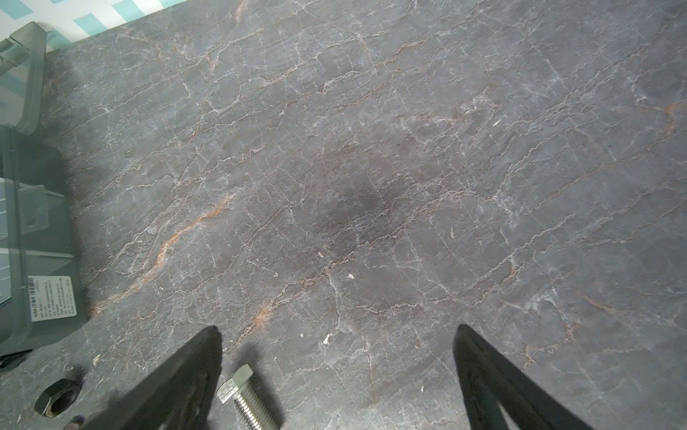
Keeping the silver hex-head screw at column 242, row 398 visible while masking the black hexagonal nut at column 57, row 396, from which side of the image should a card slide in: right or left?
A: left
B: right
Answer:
A: left
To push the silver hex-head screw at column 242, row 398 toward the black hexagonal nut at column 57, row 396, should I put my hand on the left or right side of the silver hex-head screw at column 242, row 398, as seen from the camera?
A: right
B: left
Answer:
A: right
